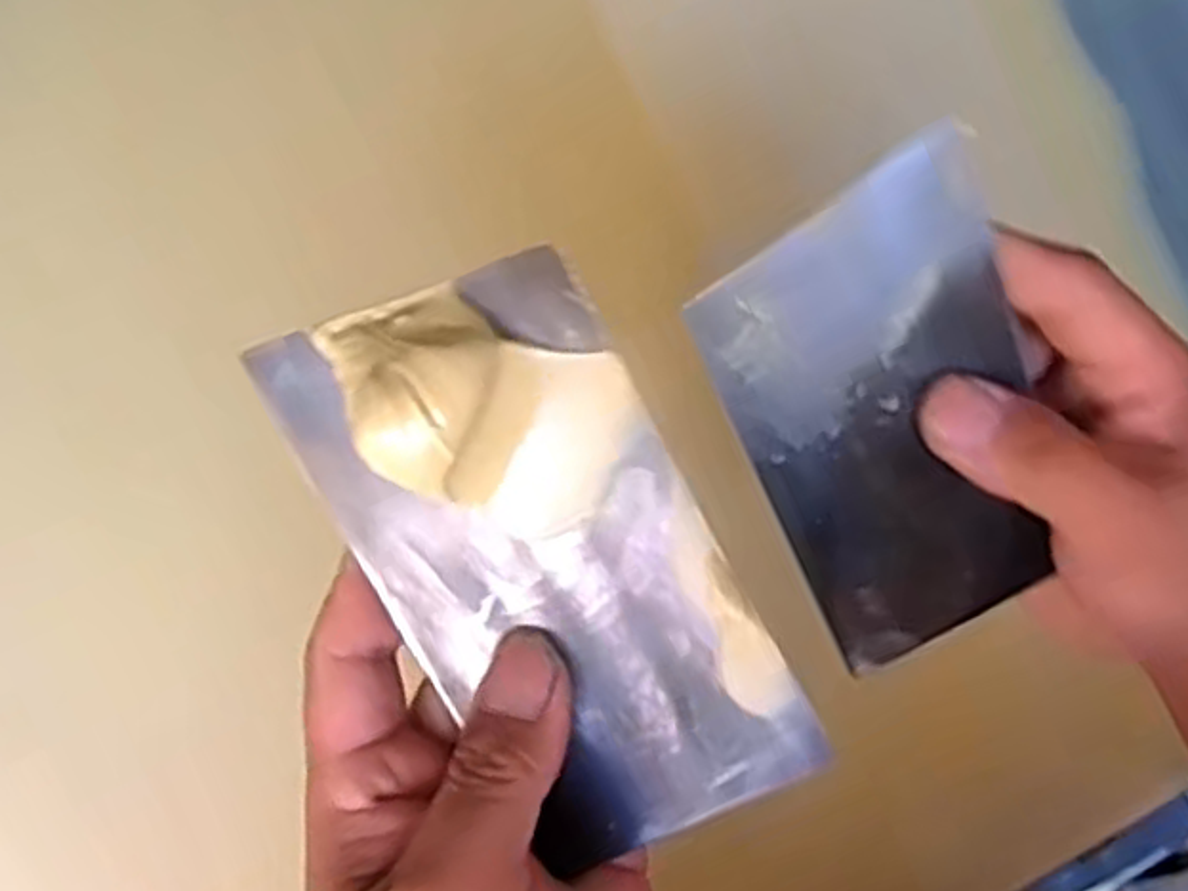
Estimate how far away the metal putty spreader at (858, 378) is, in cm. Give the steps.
Edges: (816, 213), (1005, 601)
Physical size ~ 10.8 cm
Apparent size = sqrt((1005 - 816)**2 + (601 - 213)**2) = 432 px
Focal length ~ 1170 px
Distance = focal length * physical size / apparent size = 1170 * 10.8 / 432 = 29.2 cm
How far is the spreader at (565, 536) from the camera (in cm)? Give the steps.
Edges: (400, 298), (691, 827)
Physical size ~ 12.9 cm
Apparent size = sqrt((691 - 400)**2 + (827 - 298)**2) = 604 px
Distance = focal length * physical size / apparent size = 1170 * 12.9 / 604 = 25.0 cm
